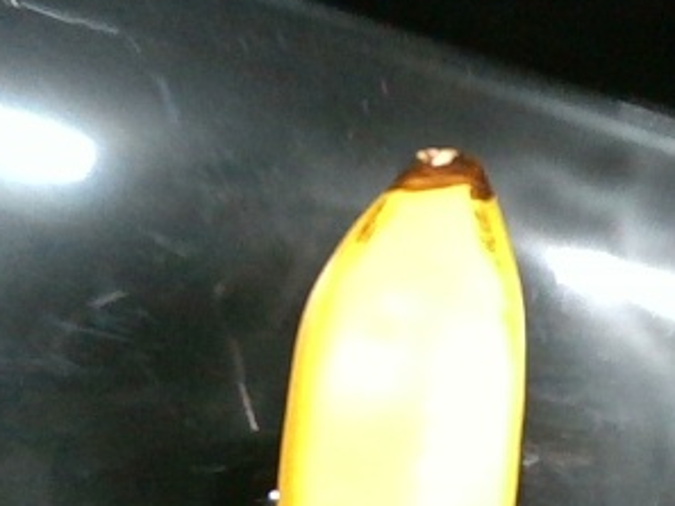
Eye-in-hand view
Measured from the camera, the spot at (78, 187) is 20.2 cm away.
Measured from the camera, the spot at (555, 423) is 19.4 cm away.
Measured from the camera, the spot at (467, 291) is 12.5 cm away.
